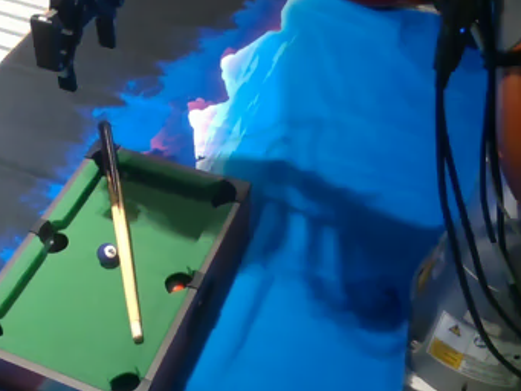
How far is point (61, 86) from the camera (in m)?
0.791
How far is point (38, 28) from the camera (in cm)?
72.2
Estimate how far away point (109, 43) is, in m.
0.851
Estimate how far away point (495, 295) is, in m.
0.663
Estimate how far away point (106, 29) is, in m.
0.837
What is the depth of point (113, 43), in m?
0.847
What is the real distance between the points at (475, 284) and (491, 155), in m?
0.183
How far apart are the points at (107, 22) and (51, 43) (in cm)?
12.1
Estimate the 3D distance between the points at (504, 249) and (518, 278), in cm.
2.9
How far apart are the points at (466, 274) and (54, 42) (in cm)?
47.4
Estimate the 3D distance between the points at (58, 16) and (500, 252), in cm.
49.8
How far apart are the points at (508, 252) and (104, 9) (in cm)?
49.1
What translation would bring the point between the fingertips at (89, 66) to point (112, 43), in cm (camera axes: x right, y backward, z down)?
2.5, -1.7, -3.1
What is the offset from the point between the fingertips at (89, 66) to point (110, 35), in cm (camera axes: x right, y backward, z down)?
2.4, -1.0, -3.9
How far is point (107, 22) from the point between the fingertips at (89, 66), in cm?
5.6
